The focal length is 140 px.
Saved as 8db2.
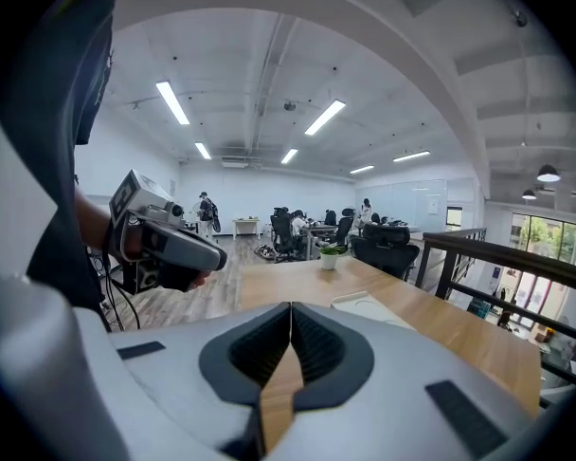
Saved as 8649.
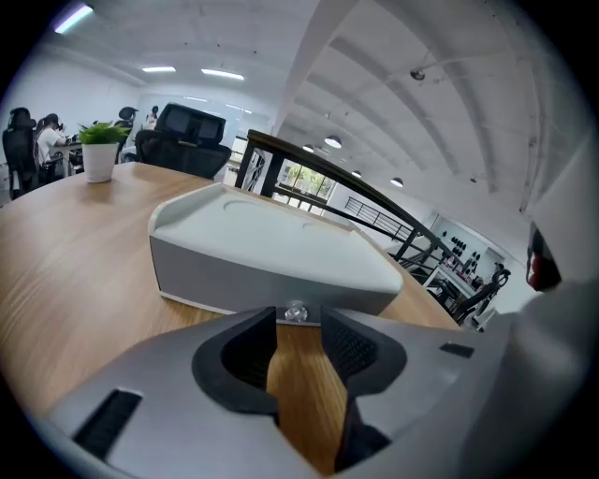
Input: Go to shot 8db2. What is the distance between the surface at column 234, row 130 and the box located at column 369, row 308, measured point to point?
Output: 4.9 m.
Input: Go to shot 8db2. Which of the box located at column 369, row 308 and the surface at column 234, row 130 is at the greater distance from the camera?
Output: The surface at column 234, row 130.
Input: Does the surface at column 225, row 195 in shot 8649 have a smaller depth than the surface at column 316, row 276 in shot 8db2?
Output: Yes.
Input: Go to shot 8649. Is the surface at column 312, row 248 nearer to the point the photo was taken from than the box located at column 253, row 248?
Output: No.
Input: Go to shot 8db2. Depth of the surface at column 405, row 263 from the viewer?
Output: 0.9 m.
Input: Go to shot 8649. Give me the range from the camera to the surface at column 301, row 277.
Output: 0.1 m.
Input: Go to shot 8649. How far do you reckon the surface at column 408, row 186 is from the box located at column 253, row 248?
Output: 7.2 m.
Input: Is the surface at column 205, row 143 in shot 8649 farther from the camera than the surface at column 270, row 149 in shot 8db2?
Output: No.
